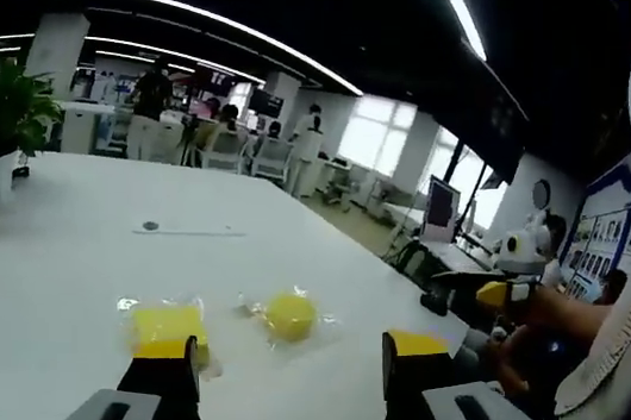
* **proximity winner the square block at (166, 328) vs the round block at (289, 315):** the square block
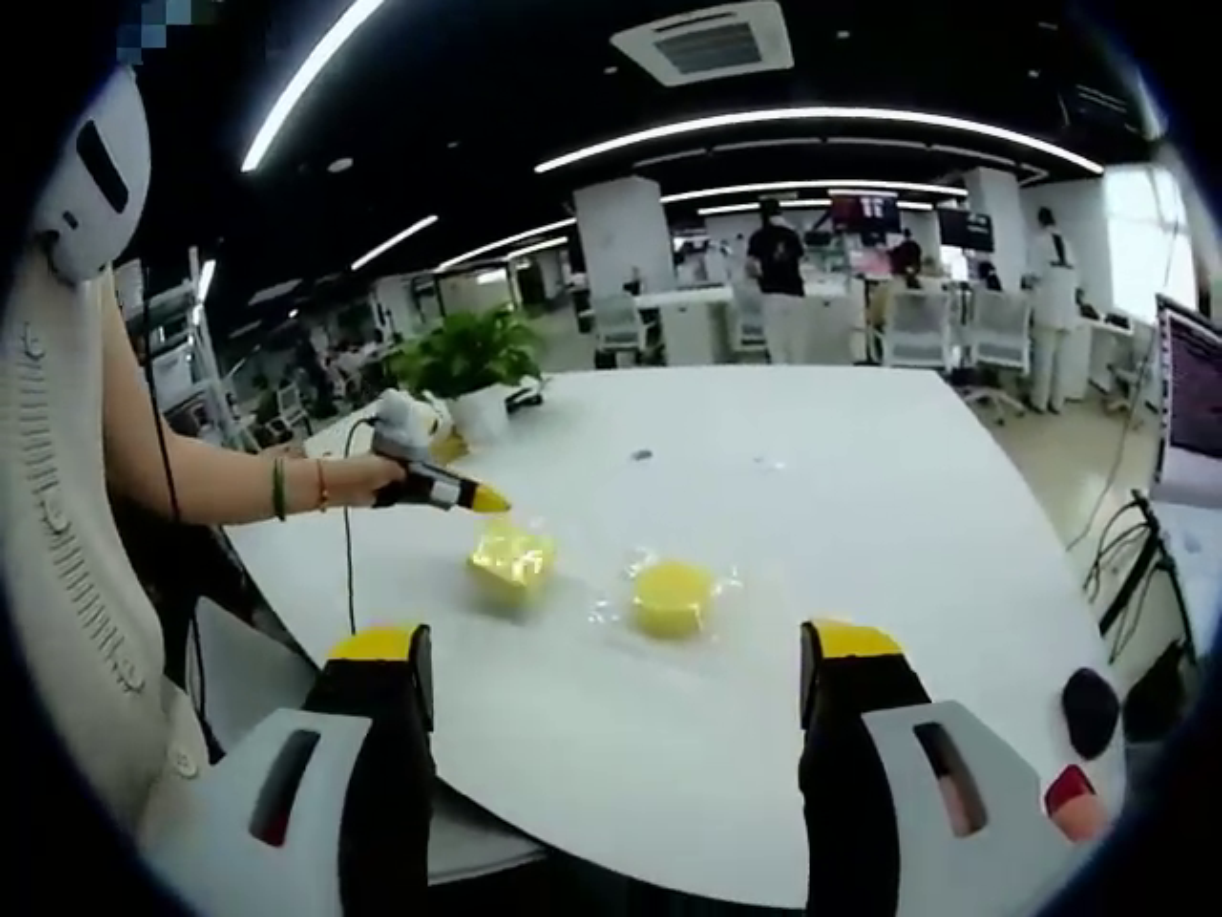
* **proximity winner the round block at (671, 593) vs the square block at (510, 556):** the round block
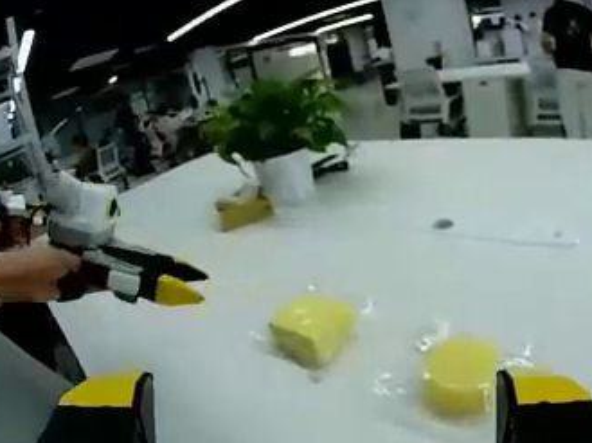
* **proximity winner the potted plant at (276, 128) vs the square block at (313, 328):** the square block
